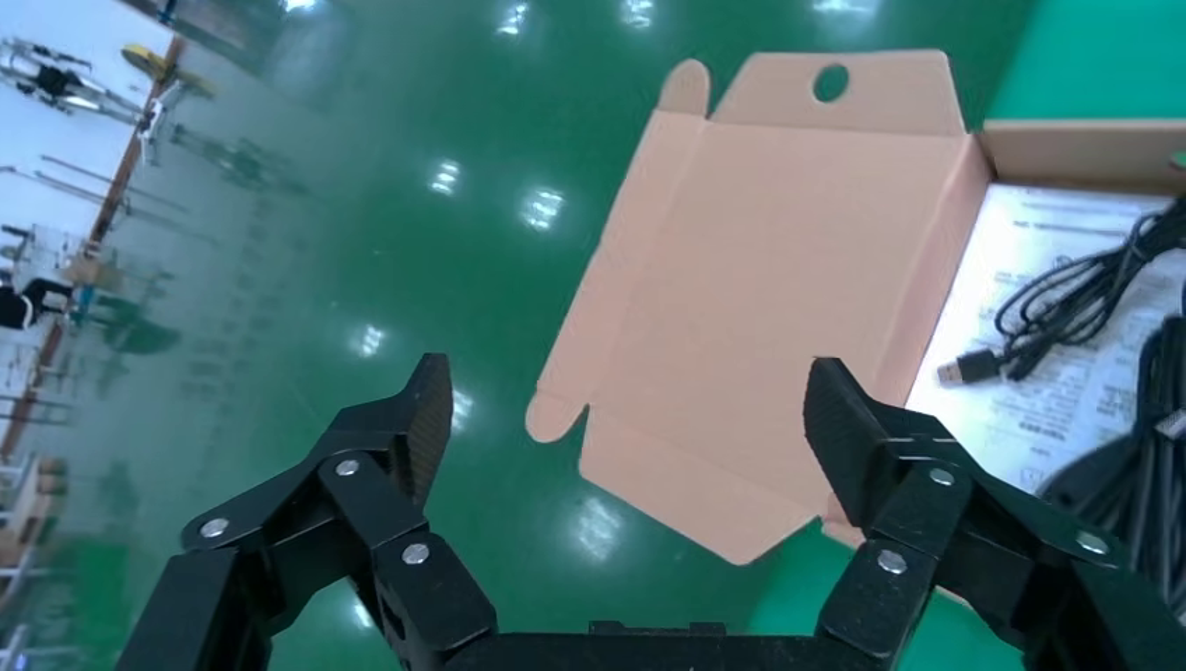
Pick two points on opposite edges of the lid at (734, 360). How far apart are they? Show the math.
Physical span ≈ 35.3 cm
Edges: (672, 529), (848, 54)
Apparent span = sqrt((848 - 672)^2 + (529 - 54)^2) = 507 px
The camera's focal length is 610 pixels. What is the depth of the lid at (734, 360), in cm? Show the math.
Distance from the camera = focal length * physical span / apparent span = 610 * 35.3 / 507 = 42.5 cm
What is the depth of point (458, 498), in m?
0.541
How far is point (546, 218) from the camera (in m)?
0.579
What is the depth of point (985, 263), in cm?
35.5
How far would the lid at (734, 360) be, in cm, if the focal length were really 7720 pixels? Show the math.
Distance from the camera = focal length * physical span / apparent span = 7720 * 35.3 / 507 = 537.5 cm
